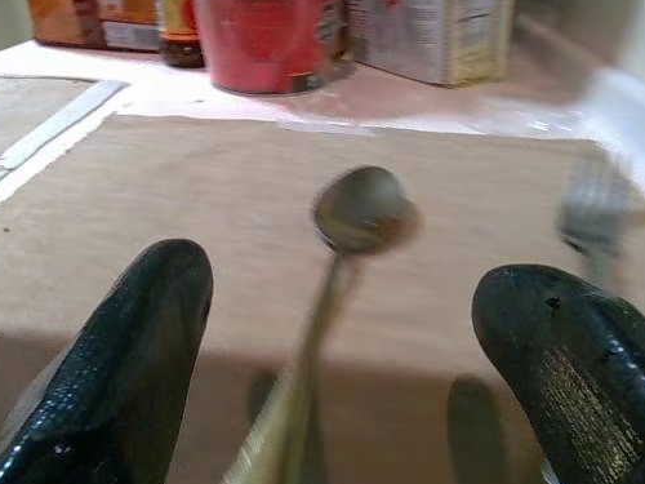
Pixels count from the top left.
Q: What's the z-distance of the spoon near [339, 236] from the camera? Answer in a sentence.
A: I'd estimate 230 mm.
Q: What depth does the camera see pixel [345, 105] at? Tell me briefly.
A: Somewhere near 417 mm.
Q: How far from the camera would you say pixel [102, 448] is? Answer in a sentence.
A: The camera is 57 mm from pixel [102, 448].
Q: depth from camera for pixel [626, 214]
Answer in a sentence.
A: The depth is 258 mm.
